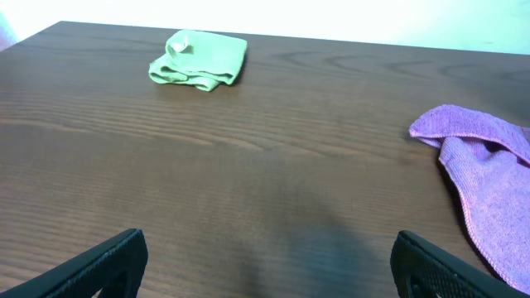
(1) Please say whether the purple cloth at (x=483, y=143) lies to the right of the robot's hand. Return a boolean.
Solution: True
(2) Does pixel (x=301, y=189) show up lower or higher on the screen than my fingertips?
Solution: Higher
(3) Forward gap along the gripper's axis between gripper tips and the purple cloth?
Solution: 230 mm
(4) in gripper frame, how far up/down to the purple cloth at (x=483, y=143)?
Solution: Down by 67 mm
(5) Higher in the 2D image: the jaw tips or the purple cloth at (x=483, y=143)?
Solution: The purple cloth at (x=483, y=143)
